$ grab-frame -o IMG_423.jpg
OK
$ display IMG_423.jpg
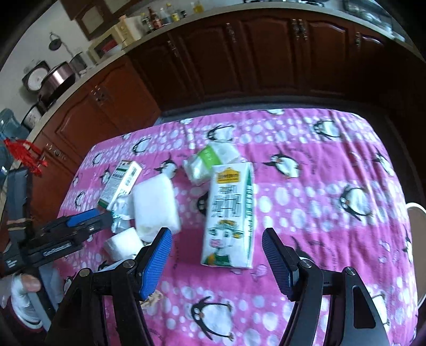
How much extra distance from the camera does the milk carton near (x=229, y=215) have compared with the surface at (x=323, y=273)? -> About 101 millimetres further away.
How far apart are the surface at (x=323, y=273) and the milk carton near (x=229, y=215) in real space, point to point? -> I'd say 110 millimetres.
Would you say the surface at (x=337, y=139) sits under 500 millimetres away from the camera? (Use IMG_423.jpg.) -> yes
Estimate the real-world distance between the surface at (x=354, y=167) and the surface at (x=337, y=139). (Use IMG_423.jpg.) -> I'd say 58 millimetres.
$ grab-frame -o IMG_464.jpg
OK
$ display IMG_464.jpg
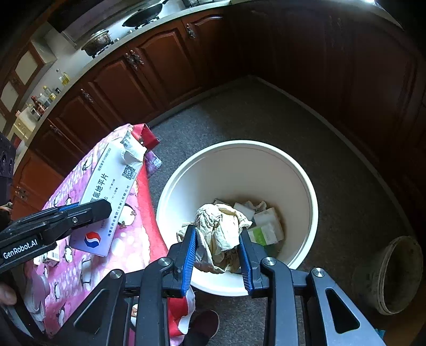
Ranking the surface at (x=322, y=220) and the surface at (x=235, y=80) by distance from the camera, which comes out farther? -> That would be the surface at (x=235, y=80).
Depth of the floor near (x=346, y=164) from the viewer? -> Its depth is about 635 millimetres.
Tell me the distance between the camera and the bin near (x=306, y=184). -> Somewhere near 233 millimetres.
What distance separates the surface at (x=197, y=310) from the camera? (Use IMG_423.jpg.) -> Somewhere near 153 millimetres.
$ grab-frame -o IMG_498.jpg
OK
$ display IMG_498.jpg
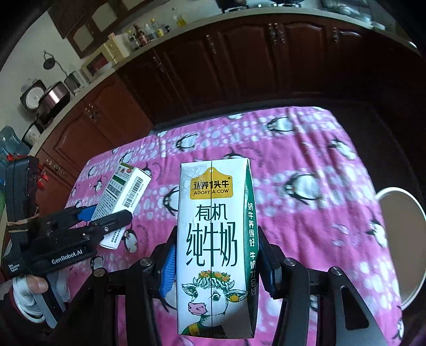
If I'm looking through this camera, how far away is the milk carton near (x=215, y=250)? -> Roughly 89 millimetres.
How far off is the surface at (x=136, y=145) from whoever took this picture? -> About 407 millimetres.
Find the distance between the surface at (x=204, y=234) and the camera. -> Looks like 94 millimetres.
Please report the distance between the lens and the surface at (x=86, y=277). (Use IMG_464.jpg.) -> About 145 millimetres.
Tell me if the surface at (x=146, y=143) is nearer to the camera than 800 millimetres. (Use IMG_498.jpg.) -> yes
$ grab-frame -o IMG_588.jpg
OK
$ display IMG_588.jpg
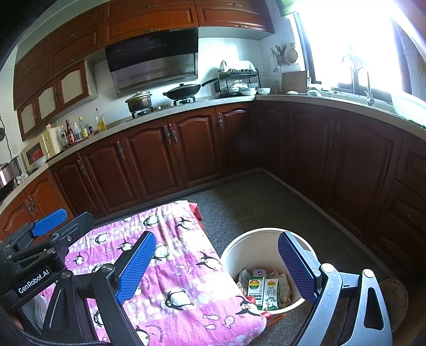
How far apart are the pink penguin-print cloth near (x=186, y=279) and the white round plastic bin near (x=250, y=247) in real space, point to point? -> I'd say 273 millimetres.
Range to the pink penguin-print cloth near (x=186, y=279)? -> Somewhere near 280 millimetres.
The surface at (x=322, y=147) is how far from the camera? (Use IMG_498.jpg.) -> 213 millimetres from the camera.
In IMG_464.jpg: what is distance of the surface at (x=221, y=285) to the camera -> 209 millimetres, roughly.
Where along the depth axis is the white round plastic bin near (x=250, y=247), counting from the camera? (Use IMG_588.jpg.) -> Roughly 494 millimetres from the viewpoint.
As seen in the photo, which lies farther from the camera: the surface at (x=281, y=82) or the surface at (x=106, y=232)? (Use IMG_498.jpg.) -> It would be the surface at (x=281, y=82).
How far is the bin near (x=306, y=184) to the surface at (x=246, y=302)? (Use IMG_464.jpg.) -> Somewhere around 540 millimetres.
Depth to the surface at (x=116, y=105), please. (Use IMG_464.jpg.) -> Maybe 949 millimetres.
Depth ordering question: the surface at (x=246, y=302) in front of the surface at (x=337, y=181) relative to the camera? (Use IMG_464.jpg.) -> yes
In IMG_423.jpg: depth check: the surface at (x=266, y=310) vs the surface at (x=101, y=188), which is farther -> The surface at (x=101, y=188) is further away.
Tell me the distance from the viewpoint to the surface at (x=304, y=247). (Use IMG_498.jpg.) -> That's 159 millimetres.
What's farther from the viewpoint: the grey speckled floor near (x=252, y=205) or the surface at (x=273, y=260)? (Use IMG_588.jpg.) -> It would be the grey speckled floor near (x=252, y=205).
